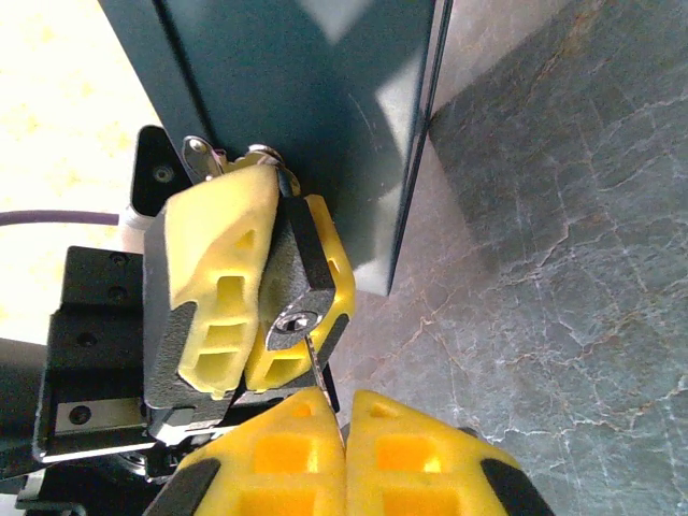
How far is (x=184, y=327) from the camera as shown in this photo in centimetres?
10.4

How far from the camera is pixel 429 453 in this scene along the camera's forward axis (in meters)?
0.07

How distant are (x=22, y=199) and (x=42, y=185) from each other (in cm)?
3.4

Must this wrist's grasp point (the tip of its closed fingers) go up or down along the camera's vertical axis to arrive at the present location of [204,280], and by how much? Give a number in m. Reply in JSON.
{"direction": "up", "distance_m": 0.029}

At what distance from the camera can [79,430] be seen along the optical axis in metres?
0.13

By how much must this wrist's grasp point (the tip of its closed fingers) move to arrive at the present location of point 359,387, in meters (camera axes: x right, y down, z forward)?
(0.008, 0.063, 0.218)

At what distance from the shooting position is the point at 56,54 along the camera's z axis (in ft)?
2.10

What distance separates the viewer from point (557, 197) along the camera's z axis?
0.15 meters

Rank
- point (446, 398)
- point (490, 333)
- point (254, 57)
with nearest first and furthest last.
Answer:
point (254, 57) < point (490, 333) < point (446, 398)

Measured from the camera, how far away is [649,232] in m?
0.12

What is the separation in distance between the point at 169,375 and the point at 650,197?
0.14m

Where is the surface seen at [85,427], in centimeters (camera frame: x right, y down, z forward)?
(-8.0, 5.3, 12.7)

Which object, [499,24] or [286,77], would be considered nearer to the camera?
[286,77]

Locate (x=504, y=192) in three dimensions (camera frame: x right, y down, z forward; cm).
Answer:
(6.7, -2.7, 18.1)

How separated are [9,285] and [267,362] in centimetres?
66.6

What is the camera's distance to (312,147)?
11.1 centimetres

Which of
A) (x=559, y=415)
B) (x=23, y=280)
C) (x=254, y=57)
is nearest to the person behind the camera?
(x=254, y=57)

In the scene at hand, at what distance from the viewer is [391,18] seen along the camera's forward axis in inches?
2.98

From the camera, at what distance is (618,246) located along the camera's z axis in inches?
5.00

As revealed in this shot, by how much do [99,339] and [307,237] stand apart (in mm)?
88

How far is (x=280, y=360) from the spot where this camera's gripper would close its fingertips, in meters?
0.04

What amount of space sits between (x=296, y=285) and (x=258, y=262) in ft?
0.04

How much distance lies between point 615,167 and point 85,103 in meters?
0.75

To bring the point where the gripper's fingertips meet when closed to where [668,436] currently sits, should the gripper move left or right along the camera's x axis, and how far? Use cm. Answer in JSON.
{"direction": "right", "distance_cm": 8.2}

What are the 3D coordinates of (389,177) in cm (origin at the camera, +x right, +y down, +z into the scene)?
(1.1, -2.0, 11.1)

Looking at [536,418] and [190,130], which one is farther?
[536,418]

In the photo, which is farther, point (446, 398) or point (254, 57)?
point (446, 398)
